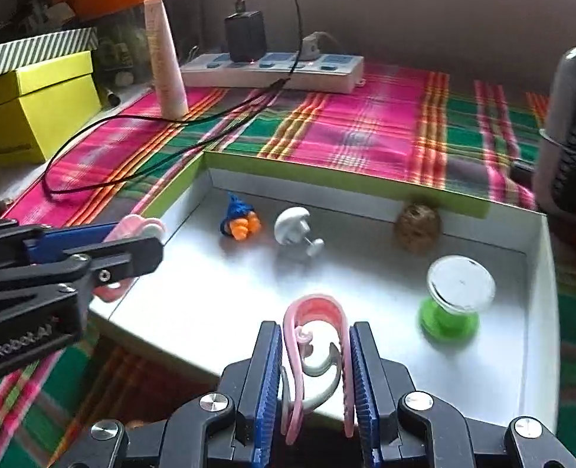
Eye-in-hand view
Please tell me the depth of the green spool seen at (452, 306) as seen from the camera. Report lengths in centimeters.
The green spool seen at (452, 306) sits about 15.1 cm away.
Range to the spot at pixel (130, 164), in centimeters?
It's 33.3 cm away.
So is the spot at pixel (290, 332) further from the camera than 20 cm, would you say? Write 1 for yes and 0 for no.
0
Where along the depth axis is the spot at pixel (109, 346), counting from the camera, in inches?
I'd estimate 7.5 in.
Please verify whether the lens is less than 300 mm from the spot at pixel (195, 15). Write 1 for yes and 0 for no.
0
